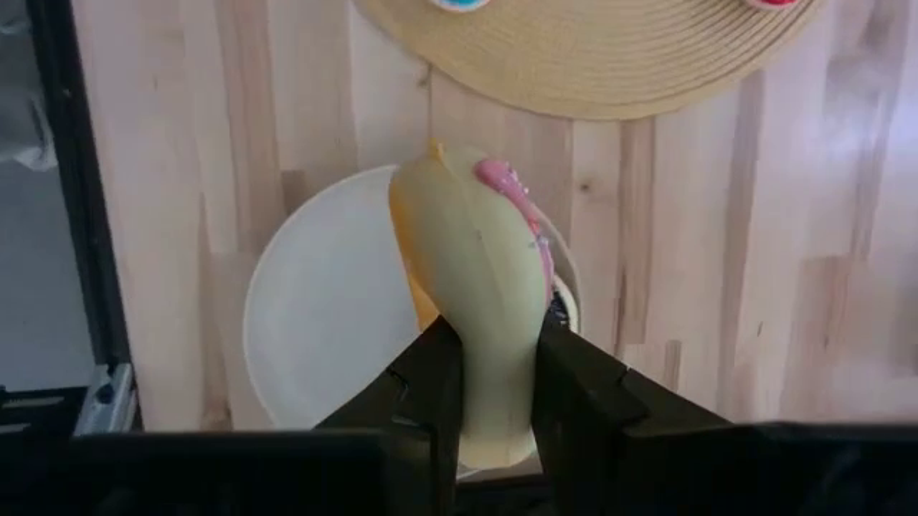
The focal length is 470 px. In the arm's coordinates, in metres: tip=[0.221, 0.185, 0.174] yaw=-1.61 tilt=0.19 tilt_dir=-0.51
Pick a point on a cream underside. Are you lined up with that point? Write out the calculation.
Cream underside: pixel (481, 346)
Going straight down, the gripper lands at: (502, 335)
Error right in the picture ≈ -0.008 m
Error up in the picture ≈ 0.005 m, after correcting for the viewing angle (in raw pixels, the point is below the landing spot)
Picture right, in the arm's axes = (cos(yaw), sin(yaw)) = (cos(-1.61), sin(-1.61)) = (-0.039, -0.999)
Picture up, in the arm's axes = (-sin(yaw), cos(yaw)) = (0.999, -0.039)
Move = error right × picture right + error up × picture up = -0.008 × (-0.039, -0.999) + 0.005 × (0.999, -0.039) = (0.005, 0.008) m
Goal = tip + move = (0.221, 0.185) + (0.005, 0.008) = (0.226, 0.193) m
Length of the move = √(0.005² + 0.008²) = 0.009 m
Lined up (within 0.02 m)? 0.009 < 0.02, so yes
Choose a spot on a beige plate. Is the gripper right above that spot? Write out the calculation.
Beige plate: pixel (324, 324)
Going straight down, the gripper lands at: (502, 335)
Error right in the picture ≈ -0.076 m
Error up in the picture ≈ -0.056 m, after correcting for the viewing angle (in raw pixels, the point is above the landing spot)
Picture right, in the arm's axes = (cos(yaw), sin(yaw)) = (cos(-1.61), sin(-1.61)) = (-0.039, -0.999)
Picture up, in the arm's axes = (-sin(yaw), cos(yaw)) = (0.999, -0.039)
Move = error right × picture right + error up × picture up = -0.076 × (-0.039, -0.999) + (-0.056) × (0.999, -0.039) = (-0.053, 0.078) m
Goal = tip + move = (0.221, 0.185) + (-0.053, 0.078) = (0.168, 0.263) m
Length of the move = √((-0.053)² + 0.078²) = 0.094 m
Lined up (within 0.02 m)? 0.094 ≥ 0.02, so no
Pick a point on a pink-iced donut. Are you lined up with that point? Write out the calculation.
Pink-iced donut: pixel (474, 258)
Going straight down, the gripper lands at: (502, 335)
Error right in the picture ≈ -0.009 m
Error up in the picture ≈ 0.021 m
Picture right, in the arm's axes = (cos(yaw), sin(yaw)) = (cos(-1.61), sin(-1.61)) = (-0.039, -0.999)
Picture up, in the arm's axes = (-sin(yaw), cos(yaw)) = (0.999, -0.039)
Move = error right × picture right + error up × picture up = -0.009 × (-0.039, -0.999) + 0.021 × (0.999, -0.039) = (0.021, 0.008) m
Goal = tip + move = (0.221, 0.185) + (0.021, 0.008) = (0.242, 0.193) m
Length of the move = √(0.021² + 0.008²) = 0.022 m
Lined up (within 0.02 m)? 0.022 ≥ 0.02, so no
